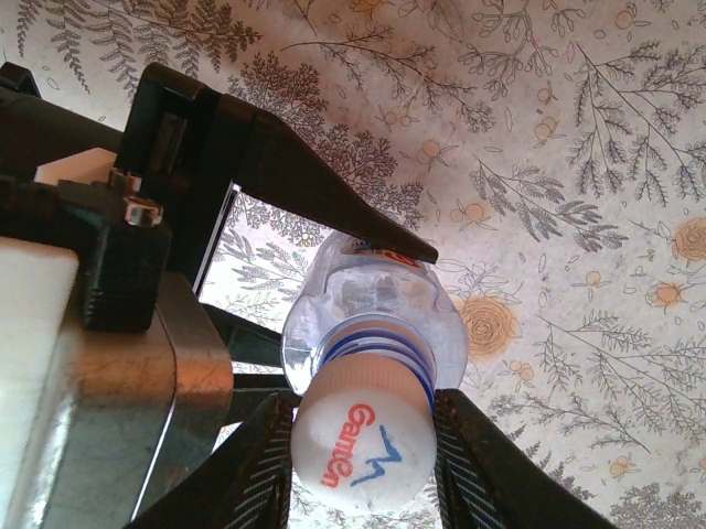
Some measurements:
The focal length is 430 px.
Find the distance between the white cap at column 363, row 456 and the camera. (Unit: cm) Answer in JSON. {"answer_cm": 8.8}
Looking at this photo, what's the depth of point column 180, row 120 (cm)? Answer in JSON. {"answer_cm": 11.7}
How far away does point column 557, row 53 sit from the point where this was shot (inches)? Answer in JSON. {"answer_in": 9.5}
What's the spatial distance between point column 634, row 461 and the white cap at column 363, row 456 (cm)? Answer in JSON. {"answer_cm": 31.4}
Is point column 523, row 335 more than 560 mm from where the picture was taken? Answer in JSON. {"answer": false}
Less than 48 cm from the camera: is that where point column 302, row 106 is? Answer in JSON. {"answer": true}
